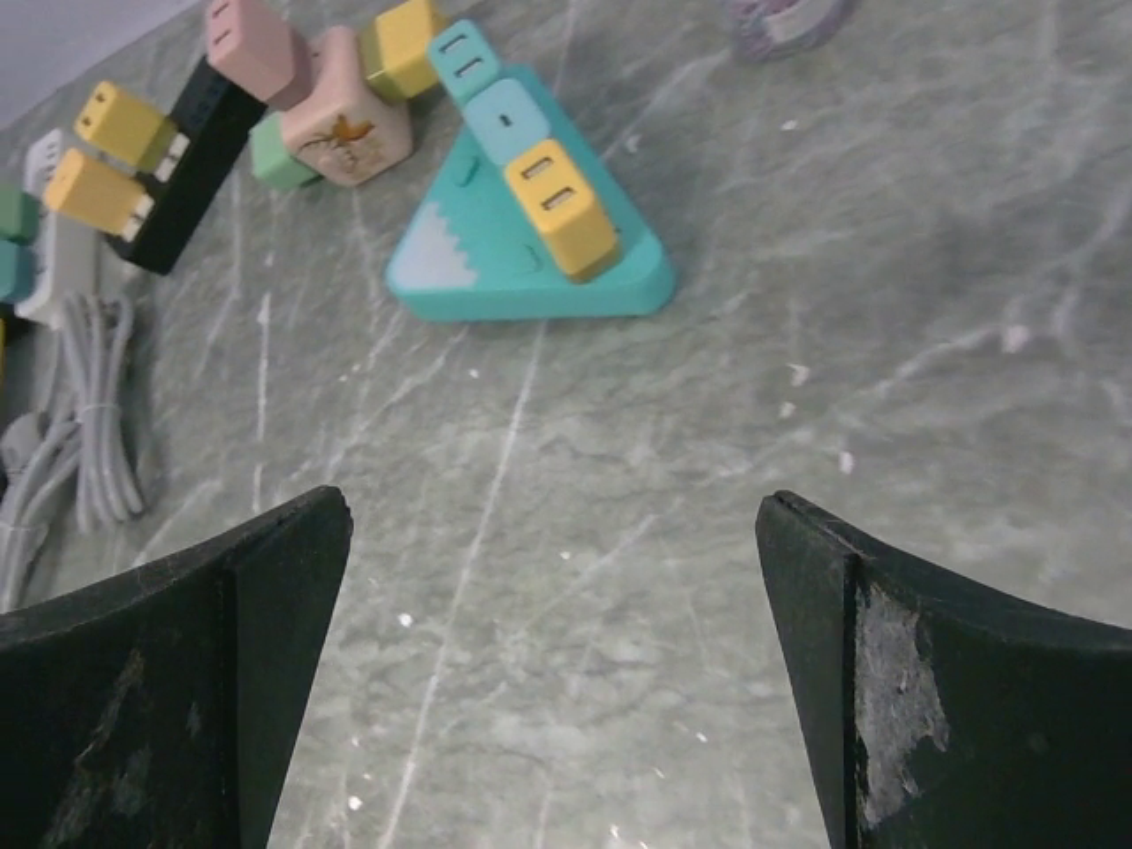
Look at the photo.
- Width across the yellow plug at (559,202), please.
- ~1.0 in.
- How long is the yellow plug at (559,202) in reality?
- ~2.2 in.
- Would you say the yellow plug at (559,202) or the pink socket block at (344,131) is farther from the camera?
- The pink socket block.
